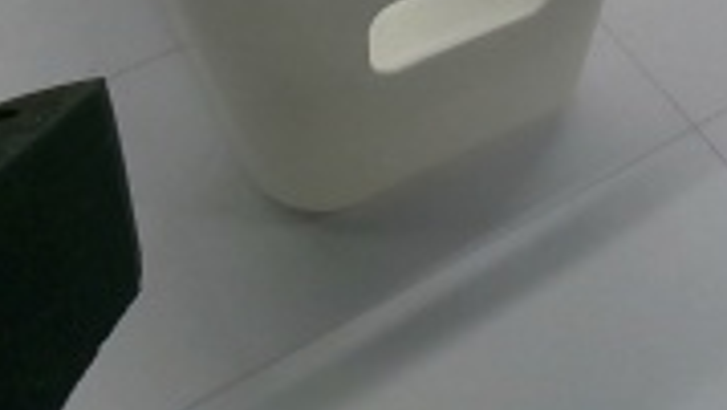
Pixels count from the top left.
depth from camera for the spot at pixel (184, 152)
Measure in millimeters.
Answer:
Approximately 229 millimeters.
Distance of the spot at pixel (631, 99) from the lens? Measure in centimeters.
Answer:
The spot at pixel (631, 99) sits about 22.7 centimeters away.
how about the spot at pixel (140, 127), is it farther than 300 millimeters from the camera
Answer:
No
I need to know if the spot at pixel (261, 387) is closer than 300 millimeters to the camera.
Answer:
Yes
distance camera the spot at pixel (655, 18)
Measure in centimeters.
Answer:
Depth: 23.9 centimeters.
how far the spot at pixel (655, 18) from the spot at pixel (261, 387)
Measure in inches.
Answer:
I get 5.7 inches.
